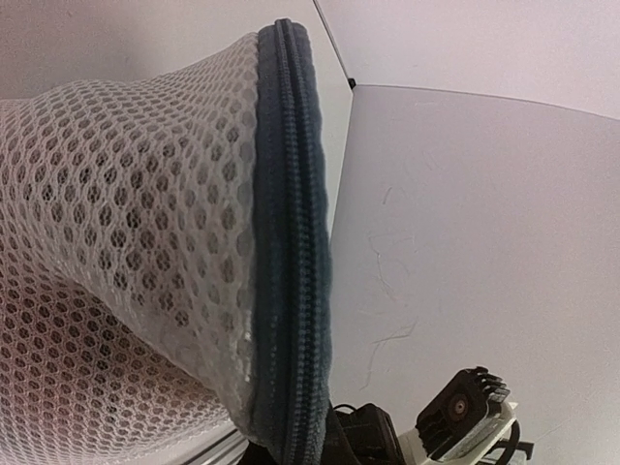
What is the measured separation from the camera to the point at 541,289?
61.1 cm

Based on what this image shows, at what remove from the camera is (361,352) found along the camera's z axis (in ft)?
2.395

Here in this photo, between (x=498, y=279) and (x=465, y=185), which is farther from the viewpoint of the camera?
(x=465, y=185)

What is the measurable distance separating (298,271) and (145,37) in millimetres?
239

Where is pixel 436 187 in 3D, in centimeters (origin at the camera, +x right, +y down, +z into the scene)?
(31.3, -9.4, 72.8)

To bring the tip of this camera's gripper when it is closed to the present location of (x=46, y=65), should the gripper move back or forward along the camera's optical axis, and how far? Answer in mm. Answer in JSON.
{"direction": "forward", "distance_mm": 44}

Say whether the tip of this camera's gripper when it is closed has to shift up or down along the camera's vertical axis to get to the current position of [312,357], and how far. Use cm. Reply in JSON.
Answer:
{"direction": "up", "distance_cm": 2.6}

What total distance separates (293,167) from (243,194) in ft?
0.037

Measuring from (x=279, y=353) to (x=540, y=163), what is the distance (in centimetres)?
84.4

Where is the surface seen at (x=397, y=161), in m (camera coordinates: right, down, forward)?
(0.230, -0.160, 0.766)

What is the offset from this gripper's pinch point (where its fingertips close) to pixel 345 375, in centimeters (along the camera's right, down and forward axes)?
(10.4, 30.0, 64.0)

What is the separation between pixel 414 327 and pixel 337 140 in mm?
451

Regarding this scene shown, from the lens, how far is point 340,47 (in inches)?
26.81

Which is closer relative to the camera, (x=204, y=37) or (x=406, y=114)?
(x=204, y=37)

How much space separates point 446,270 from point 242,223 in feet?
2.366

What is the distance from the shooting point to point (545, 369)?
57.6cm

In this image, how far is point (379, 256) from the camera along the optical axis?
75.0 centimetres

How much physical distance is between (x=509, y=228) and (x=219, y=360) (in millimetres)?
769

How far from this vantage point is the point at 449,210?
71.0 centimetres

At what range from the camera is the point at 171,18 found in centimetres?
22.2

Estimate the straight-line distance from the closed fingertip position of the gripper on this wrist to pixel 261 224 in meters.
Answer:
0.061

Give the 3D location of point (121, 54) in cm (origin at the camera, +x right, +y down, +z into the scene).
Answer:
(-12.8, -12.2, 18.8)

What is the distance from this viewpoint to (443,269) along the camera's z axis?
2.290 ft

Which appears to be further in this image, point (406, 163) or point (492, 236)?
point (406, 163)

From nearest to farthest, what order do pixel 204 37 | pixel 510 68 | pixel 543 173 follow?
pixel 204 37 < pixel 510 68 < pixel 543 173

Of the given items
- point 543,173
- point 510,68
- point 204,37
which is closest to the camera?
point 204,37

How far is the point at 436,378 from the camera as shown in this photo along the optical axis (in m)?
0.664
